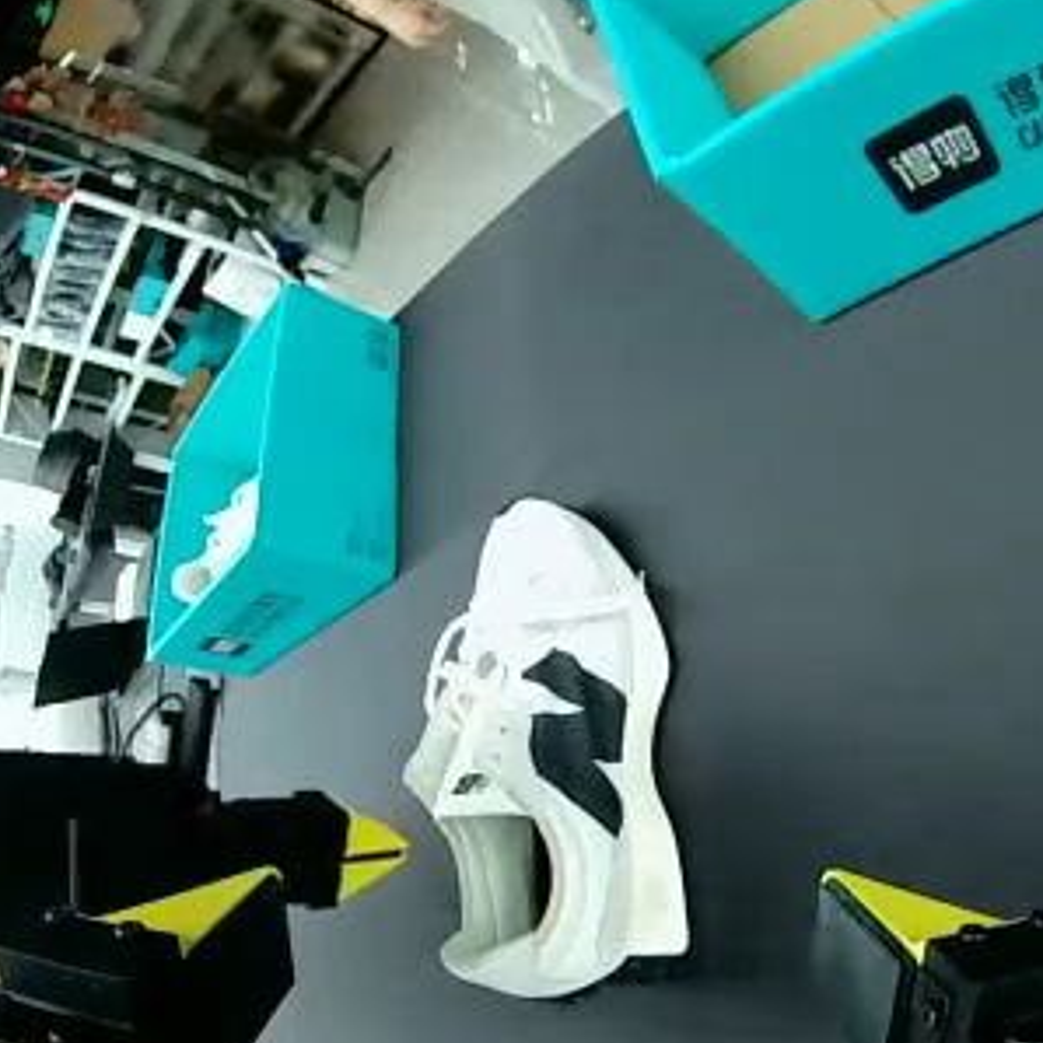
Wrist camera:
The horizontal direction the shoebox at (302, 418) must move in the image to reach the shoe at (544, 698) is right.
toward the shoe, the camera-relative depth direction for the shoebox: closer
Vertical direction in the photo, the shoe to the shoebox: up.
